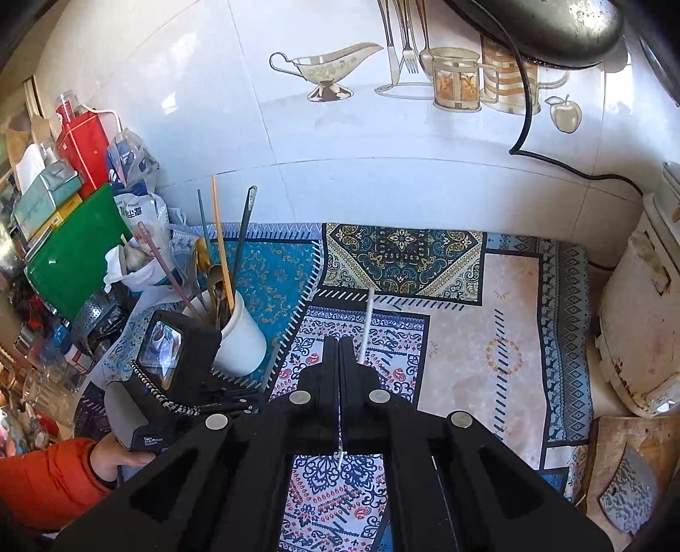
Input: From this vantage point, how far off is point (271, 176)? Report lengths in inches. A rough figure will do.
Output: Approximately 14 in.
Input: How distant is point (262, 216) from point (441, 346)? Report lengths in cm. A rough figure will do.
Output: Somewhere around 35 cm.
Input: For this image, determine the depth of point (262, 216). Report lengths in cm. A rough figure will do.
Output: 43 cm from the camera.
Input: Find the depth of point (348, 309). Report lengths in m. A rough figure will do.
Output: It's about 0.36 m away.
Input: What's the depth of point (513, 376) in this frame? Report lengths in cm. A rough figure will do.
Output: Point (513, 376) sits about 24 cm away.
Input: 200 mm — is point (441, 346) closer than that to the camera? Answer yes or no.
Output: No.
